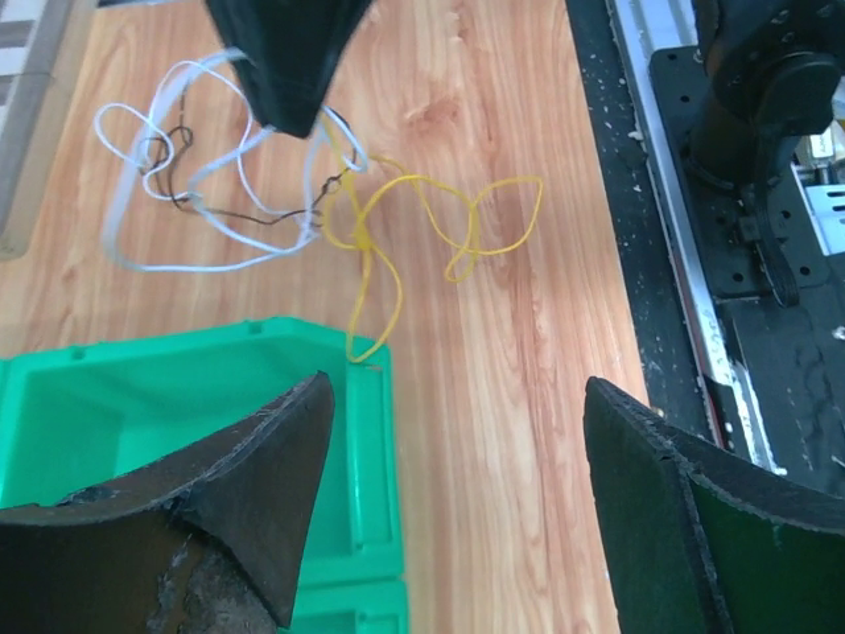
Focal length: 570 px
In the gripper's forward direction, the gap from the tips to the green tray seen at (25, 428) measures 0.049 metres.
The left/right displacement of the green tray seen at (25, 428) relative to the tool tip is 0.207 metres left.
